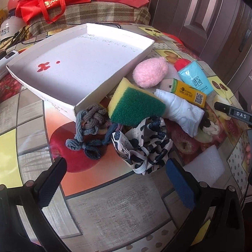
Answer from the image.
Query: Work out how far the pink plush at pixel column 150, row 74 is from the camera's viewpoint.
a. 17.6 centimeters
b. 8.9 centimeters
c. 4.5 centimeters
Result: a
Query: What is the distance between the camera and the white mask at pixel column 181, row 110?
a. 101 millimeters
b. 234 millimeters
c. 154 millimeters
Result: c
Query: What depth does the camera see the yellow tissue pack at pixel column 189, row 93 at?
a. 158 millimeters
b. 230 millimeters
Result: a
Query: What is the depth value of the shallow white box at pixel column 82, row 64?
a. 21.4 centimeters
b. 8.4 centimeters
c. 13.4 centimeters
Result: a
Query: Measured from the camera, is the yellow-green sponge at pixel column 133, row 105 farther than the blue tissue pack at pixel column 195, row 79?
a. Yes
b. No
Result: b
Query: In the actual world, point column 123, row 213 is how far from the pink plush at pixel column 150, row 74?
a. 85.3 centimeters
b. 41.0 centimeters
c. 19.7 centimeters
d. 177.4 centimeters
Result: c
